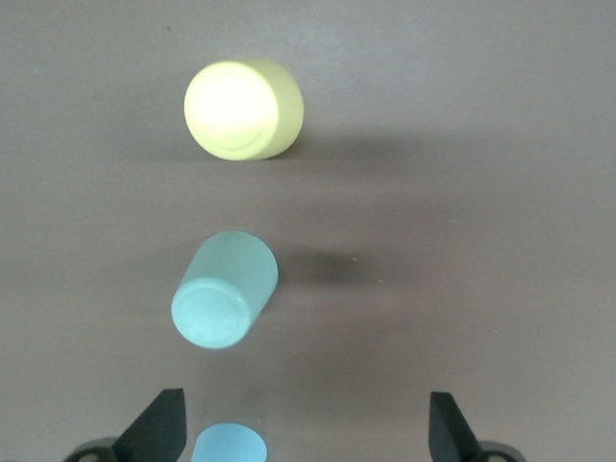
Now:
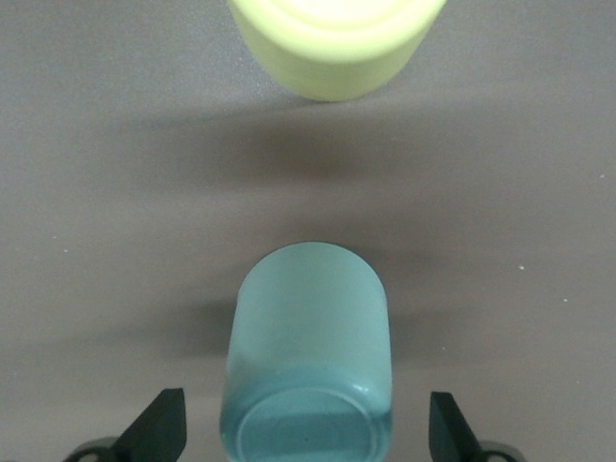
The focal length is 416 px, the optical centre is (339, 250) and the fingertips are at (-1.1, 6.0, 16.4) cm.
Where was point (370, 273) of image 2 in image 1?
[268, 254]
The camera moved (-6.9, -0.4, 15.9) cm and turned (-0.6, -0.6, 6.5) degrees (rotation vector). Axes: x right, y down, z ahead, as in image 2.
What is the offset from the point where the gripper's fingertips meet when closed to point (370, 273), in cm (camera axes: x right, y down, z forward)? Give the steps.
In image 1: (268, 254)
Lens distortion: small
With the camera's turn undone = (268, 254) rotated by (0.6, 0.6, -6.5) degrees = (273, 257)
Disparity in x = 273 - 370 = -97 px
Pixels from centre = 273 - 339 = -66 px
Depth = (focal length × move right - pixels from centre × move ahead) / disparity = (416 × (-6.9) - (-66) × 15.9) / (-97) = (-2870.4 - (-1049.4)) / (-97) = -1821 / (-97) = 18.8 cm
Right of the camera = (x - centre x) × depth / focal length = (370 - 339) × 18.8 / 416 = 1.4 cm
Down from the camera = (y - centre y) × depth / focal length = (273 - 250) × 18.8 / 416 = 1.0 cm
Offset = (right, down, depth) - fingertips = (1.4, 1.0, 18.8) - (-1.1, 6.0, 16.4) = (2.5, -5.0, 2.4) cm
Between the fingers? no
